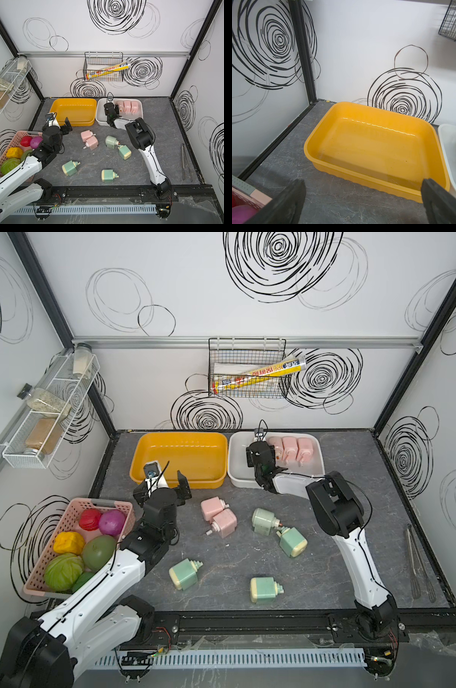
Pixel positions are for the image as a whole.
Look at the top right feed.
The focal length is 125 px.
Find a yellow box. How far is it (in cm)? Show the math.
Position in the image: (308, 147)
Edge pixels: (314, 128), (446, 169)
Apparent size = sqrt((446 - 314)**2 + (169 - 128)**2) = 138 px
True size ~ 35.2 cm
Distance = focal length * true size / apparent size = 125 * 35.2 / 138 = 31.9 cm
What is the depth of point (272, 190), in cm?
29.8
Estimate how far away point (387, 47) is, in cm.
46.2
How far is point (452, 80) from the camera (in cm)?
46.7
